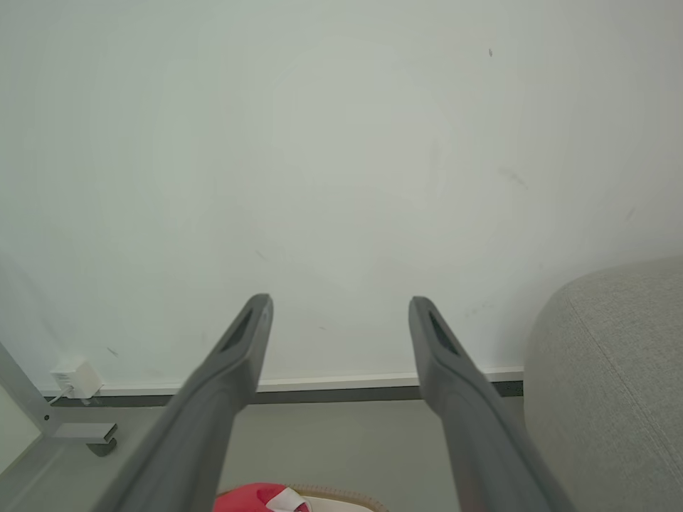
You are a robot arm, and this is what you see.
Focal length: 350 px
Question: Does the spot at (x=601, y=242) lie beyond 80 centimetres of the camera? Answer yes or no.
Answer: No

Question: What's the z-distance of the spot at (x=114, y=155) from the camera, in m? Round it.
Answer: 0.61

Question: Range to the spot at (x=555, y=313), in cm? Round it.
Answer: 41

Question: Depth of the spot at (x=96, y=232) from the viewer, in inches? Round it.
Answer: 27

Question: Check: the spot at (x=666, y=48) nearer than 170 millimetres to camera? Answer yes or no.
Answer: No

